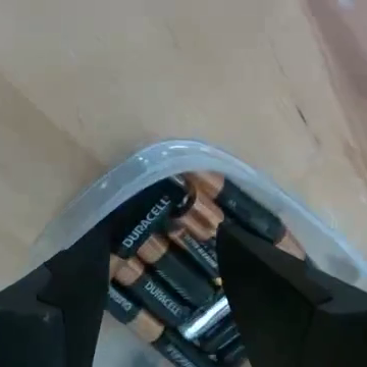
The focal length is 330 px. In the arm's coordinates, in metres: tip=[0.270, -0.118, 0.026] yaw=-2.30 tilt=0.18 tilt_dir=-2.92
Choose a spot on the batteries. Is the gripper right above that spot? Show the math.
Batteries: at (158, 259)
Where the gripper would land: (163, 213)
Offset right in the image ≈ -0.002 m
Offset up in the image ≈ -0.018 m
Image right, in the arm's axes = (cos(yaw), sin(yaw)) = (cos(-2.30), sin(-2.30)) = (-0.666, -0.746)
Image up, in the arm's axes = (-sin(yaw), cos(yaw)) = (0.746, -0.666)
Move = offset right × image right + offset up × image up = -0.002 × (-0.666, -0.746) + (-0.018) × (0.746, -0.666) = (-0.012, 0.013) m
Goal = tip + move = (0.270, -0.118) + (-0.012, 0.013) = (0.258, -0.105) m
Distance to move = √((-0.012)² + 0.013²) = 0.018 m
Lined up (within 0.02 m)? 0.018 < 0.02, so yes
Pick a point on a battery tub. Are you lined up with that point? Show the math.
Battery tub: at (245, 168)
Where the gripper would land: (163, 213)
Offset right in the image ≈ 0.037 m
Offset up in the image ≈ 0.010 m
Image right, in the arm's axes = (cos(yaw), sin(yaw)) = (cos(-2.30), sin(-2.30)) = (-0.666, -0.746)
Image up, in the arm's axes = (-sin(yaw), cos(yaw)) = (0.746, -0.666)
Move = offset right × image right + offset up × image up = 0.037 × (-0.666, -0.746) + 0.010 × (0.746, -0.666) = (-0.017, -0.034) m
Goal = tip + move = (0.270, -0.118) + (-0.017, -0.034) = (0.253, -0.152) m
Distance to move = √((-0.017)² + (-0.034)²) = 0.038 m
Lined up (within 0.02 m)? 0.038 ≥ 0.02, so no
